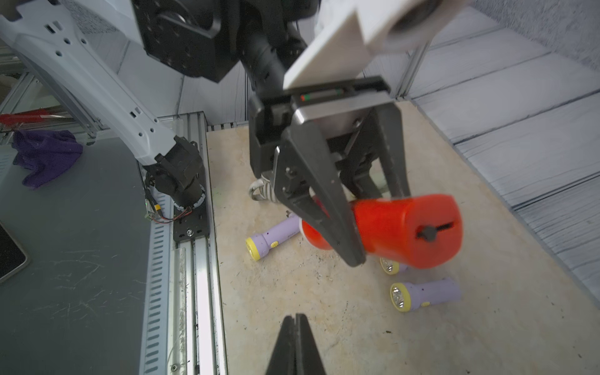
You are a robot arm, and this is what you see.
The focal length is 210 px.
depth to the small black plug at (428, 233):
89 mm
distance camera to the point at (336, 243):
126 mm
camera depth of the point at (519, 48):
488 mm
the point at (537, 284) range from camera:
421 mm
